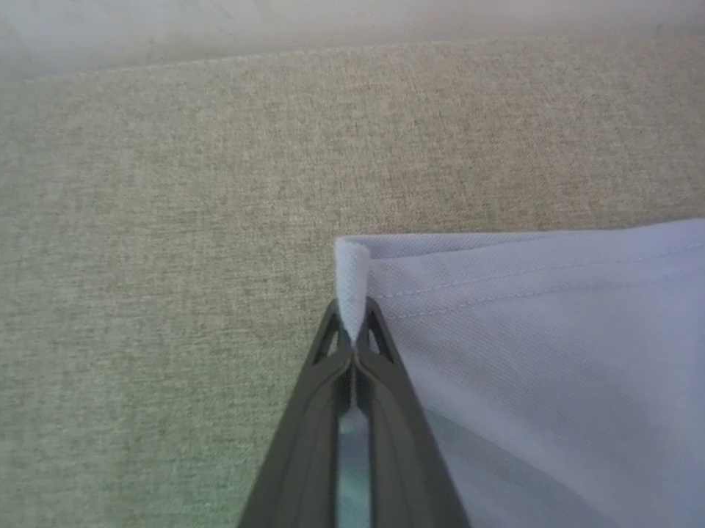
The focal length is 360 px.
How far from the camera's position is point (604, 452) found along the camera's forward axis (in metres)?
0.102

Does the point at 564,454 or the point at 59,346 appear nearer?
the point at 564,454

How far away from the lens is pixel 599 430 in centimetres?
10.4

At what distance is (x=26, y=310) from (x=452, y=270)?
0.148 m

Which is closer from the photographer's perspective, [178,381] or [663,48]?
[178,381]

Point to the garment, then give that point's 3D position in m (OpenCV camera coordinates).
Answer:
[596,353], at (0.075, 0.028, 0.108)

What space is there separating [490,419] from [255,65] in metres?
0.161

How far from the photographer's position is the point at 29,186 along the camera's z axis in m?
0.140

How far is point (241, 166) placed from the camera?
0.138m

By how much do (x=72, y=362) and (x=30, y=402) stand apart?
18 mm

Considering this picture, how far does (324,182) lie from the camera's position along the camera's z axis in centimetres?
13.4

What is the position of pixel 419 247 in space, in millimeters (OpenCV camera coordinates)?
(22, -5, 118)

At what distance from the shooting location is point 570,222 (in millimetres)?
127

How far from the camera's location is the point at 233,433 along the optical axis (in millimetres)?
114

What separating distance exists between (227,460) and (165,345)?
0.139 ft

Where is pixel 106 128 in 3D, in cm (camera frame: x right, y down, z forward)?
(-10.0, -5.5, 14.6)

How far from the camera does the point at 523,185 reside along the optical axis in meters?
0.131
